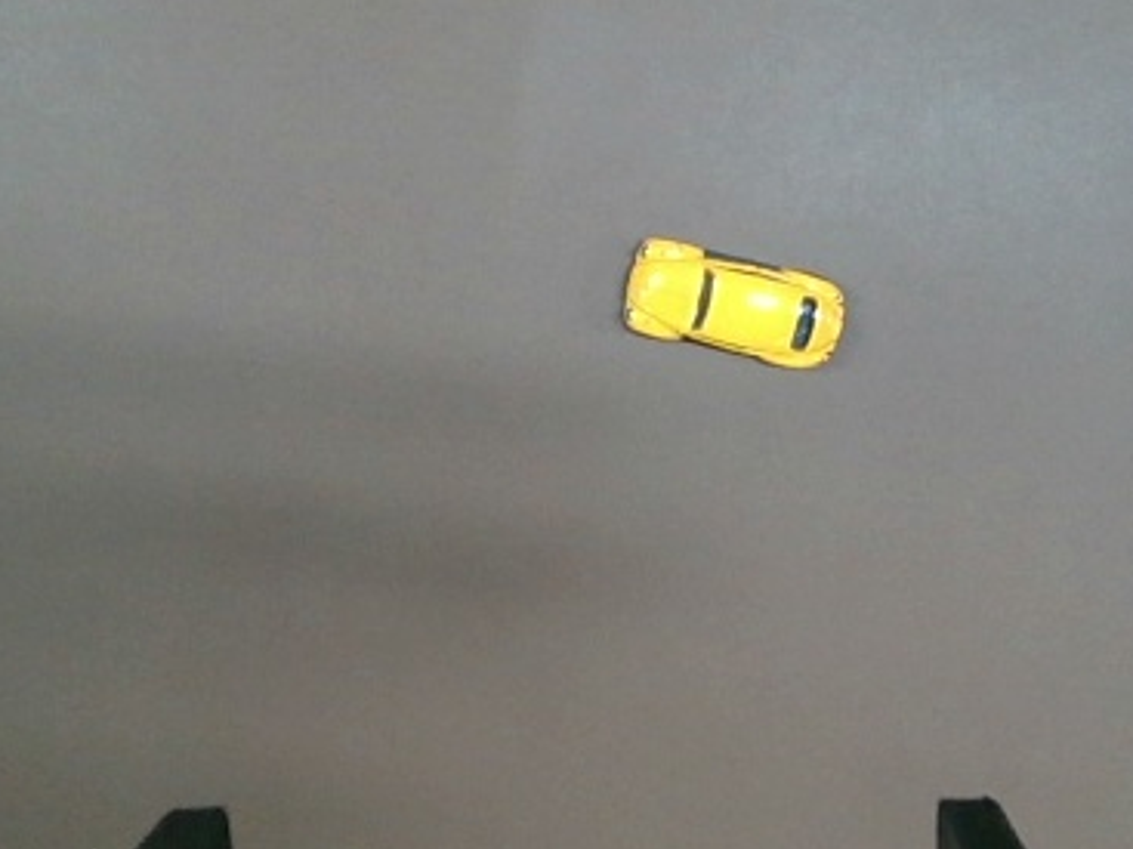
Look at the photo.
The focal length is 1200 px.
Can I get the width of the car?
4.5cm.
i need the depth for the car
58.0cm.
